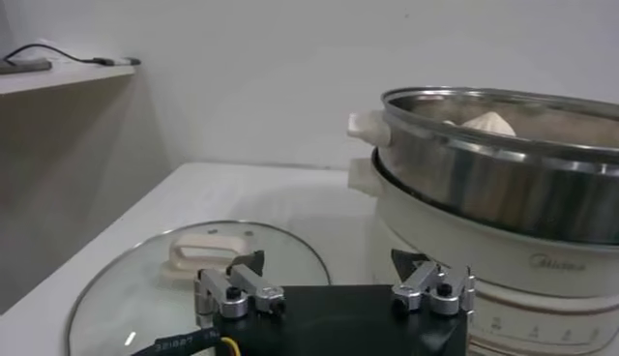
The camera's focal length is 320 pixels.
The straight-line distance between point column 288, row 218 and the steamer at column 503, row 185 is 35.4 centimeters.
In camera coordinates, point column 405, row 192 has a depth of 29.8 centimeters.
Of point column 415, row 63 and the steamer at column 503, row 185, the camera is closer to the steamer at column 503, row 185.
